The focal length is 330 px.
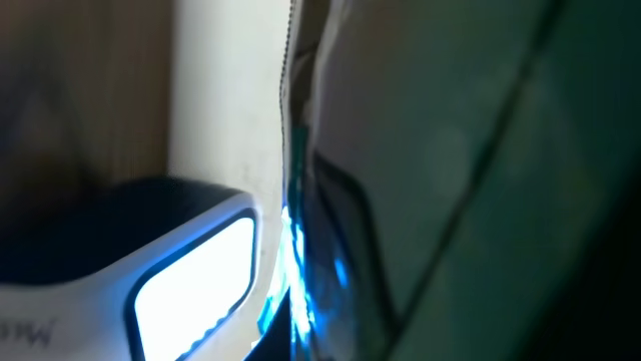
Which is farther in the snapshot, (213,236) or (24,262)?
(213,236)

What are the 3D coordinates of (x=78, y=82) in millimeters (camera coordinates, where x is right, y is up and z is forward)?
(-119, 48, 160)

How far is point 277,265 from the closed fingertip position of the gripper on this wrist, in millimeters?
172

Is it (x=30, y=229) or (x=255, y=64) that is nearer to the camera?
(x=30, y=229)

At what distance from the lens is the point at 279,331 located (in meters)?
0.061

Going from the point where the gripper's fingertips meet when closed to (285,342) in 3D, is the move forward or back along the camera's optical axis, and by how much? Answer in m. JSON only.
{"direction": "back", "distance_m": 0.037}

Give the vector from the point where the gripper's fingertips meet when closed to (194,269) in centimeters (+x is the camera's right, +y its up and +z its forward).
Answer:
(-6.0, -0.9, 6.3)

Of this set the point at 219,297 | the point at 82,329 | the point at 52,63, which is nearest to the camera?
the point at 82,329

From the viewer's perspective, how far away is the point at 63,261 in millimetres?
122

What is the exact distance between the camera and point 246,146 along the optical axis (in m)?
0.245

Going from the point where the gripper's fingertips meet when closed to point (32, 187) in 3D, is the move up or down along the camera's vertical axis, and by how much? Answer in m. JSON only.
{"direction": "up", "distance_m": 0.031}

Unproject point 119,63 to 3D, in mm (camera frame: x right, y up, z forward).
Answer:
(-113, 66, 184)

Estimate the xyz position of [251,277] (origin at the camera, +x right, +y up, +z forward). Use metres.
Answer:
(-0.042, -0.063, 0.208)

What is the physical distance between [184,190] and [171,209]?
0.079ft

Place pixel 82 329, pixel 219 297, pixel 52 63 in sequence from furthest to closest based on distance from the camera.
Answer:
pixel 219 297, pixel 52 63, pixel 82 329

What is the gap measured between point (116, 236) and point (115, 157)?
7.6 cm

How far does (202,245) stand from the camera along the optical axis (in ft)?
0.519

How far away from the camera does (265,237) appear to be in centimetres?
25.6

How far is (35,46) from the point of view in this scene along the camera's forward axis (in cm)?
13.7

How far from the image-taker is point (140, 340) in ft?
0.449

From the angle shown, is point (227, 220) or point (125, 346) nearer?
point (125, 346)

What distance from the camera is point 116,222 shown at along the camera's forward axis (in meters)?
0.149

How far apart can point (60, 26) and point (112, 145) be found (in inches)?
2.61

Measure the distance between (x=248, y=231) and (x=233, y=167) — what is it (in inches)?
2.96

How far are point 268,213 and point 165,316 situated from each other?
0.116 metres

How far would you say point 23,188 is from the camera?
142 mm

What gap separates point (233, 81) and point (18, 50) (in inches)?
4.82
